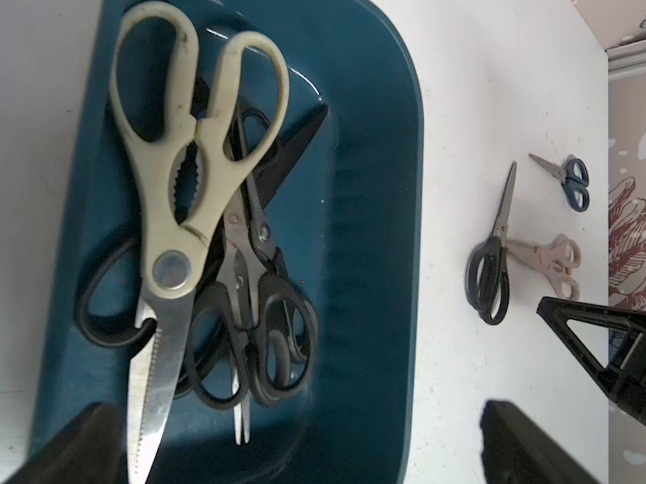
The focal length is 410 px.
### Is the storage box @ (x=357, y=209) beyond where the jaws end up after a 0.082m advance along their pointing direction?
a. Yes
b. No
a.

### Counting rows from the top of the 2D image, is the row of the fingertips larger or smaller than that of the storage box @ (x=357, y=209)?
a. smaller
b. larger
b.

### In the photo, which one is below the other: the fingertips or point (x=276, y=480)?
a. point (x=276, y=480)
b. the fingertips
a.

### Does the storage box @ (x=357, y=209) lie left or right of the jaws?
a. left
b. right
b.

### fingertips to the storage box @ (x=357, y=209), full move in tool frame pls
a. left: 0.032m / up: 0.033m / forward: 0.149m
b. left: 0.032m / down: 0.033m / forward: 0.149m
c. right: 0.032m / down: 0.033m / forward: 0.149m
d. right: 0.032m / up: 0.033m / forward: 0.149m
c.

